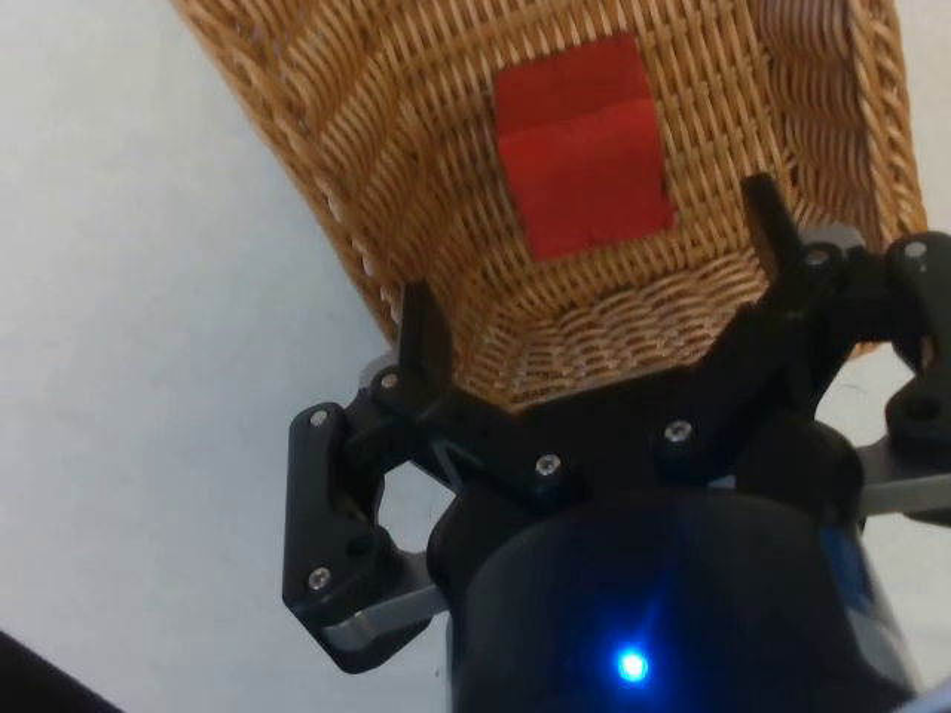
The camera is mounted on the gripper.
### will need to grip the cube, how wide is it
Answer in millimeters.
About 50 millimetres.

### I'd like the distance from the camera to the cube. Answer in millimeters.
About 281 millimetres.

